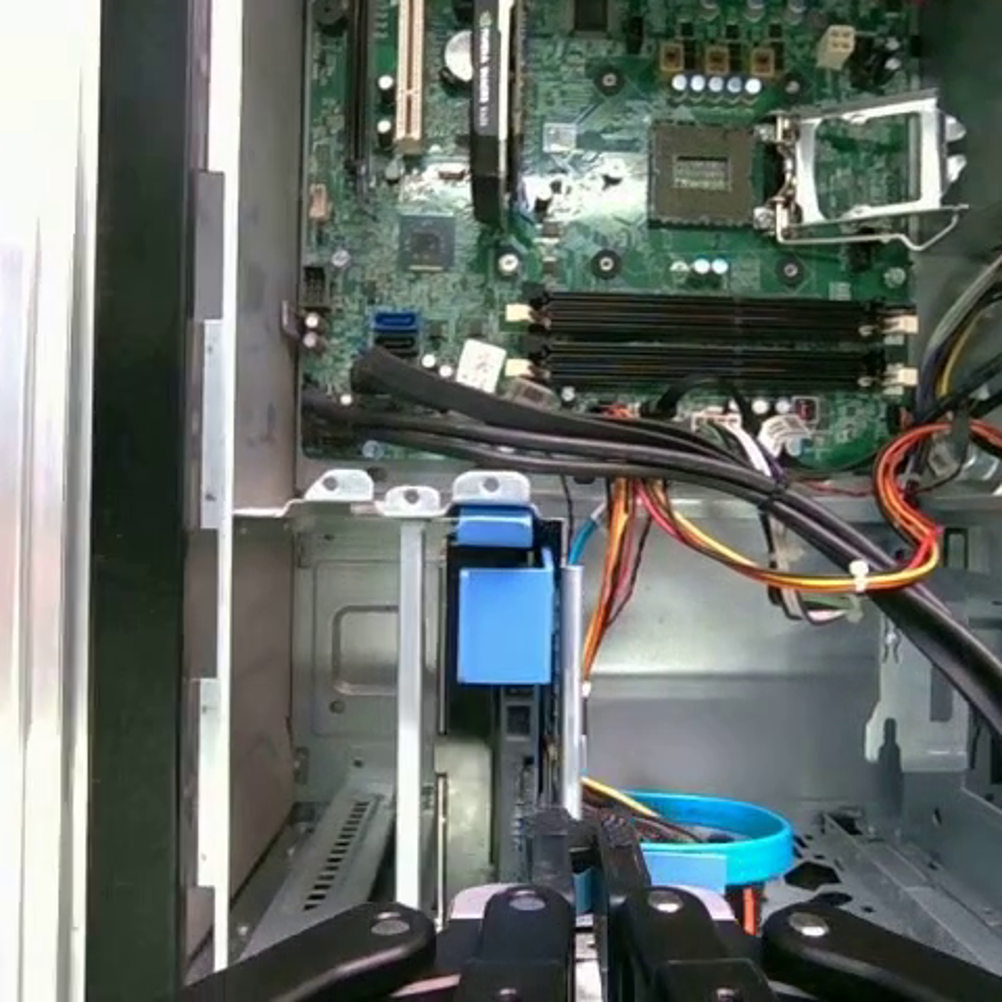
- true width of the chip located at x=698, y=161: 41 mm.
